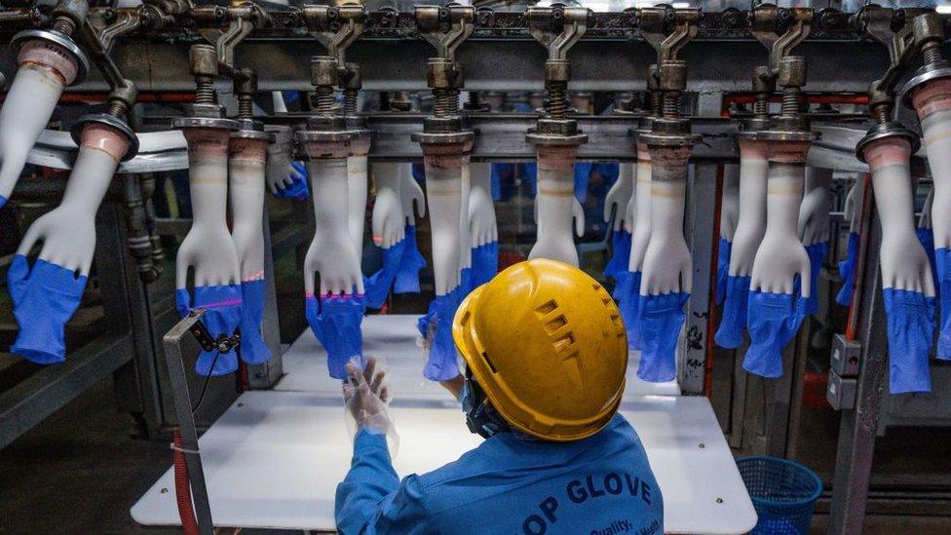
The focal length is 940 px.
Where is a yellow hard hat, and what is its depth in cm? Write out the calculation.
Location: (546, 348)
Opposite edges: (495, 276), (600, 428)
Span in pixels = √((600 - 495)² + (428 - 276)²) = 185 px
Actual span ≈ 24.1 cm
Distance from the camera = focal length · actual span / span in pixels = 940 · 24.1 / 185 = 122.5 cm
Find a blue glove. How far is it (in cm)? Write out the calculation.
Location: (43, 308)
Opposite edges: (42, 260), (43, 363)
Span in pixels = √((43 - 42)² + (363 - 260)²) = 103 px
Actual span ≈ 15.2 cm
Distance from the camera = focal length · actual span / span in pixels = 940 · 15.2 / 103 = 138.7 cm
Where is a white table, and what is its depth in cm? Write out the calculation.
Location: (312, 447)
Opposite edges: (171, 472), (731, 457)
Span in pixels = √((731 - 171)² + (472 - 457)²) = 560 px
Actual span ≈ 112.9 cm
Distance from the camera = focal length · actual span / span in pixels = 940 · 112.9 / 560 = 189.5 cm
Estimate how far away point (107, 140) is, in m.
1.474
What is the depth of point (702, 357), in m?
2.183
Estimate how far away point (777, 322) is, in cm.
159.6
